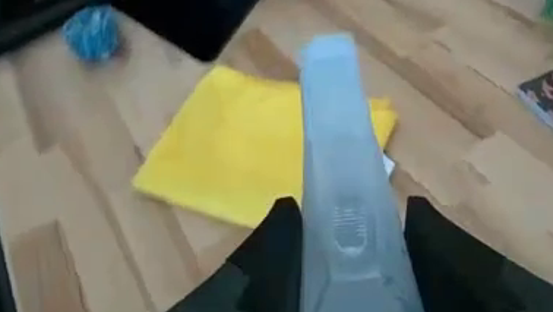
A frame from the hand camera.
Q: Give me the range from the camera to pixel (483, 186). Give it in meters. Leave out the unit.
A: 0.370
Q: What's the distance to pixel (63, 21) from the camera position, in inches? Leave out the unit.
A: 25.6
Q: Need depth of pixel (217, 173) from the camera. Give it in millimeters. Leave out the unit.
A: 423
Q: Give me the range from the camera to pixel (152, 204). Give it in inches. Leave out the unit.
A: 16.9
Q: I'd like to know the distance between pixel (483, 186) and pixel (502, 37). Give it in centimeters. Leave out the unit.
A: 18.2
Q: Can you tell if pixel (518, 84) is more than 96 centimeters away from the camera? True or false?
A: False.
